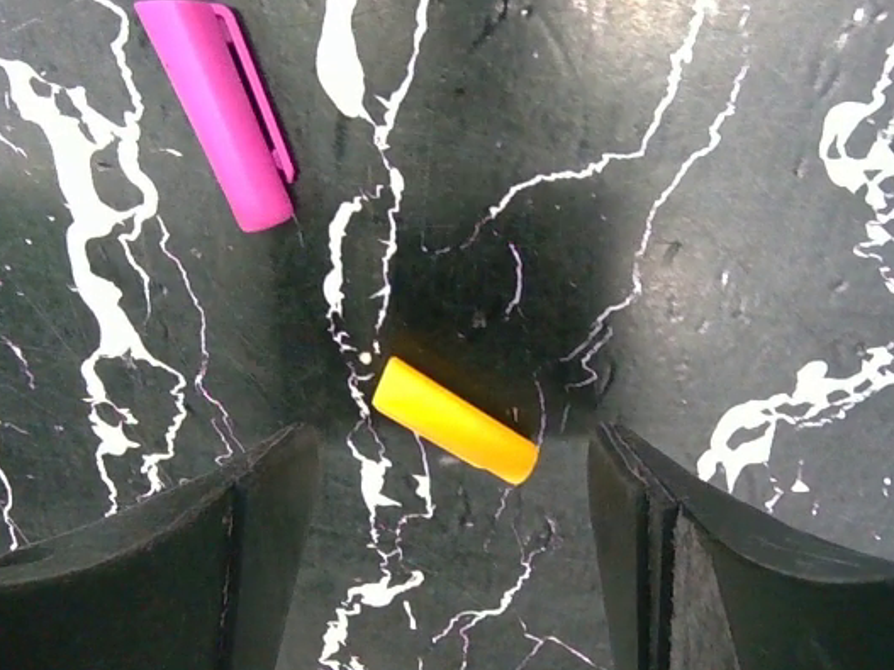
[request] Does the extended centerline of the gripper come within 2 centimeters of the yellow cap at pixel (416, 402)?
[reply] Yes.
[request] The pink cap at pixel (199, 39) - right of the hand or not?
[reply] No.
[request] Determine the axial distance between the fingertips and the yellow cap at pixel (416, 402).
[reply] 0.5 centimeters.
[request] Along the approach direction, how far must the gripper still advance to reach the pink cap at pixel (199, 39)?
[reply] 3.3 centimeters.
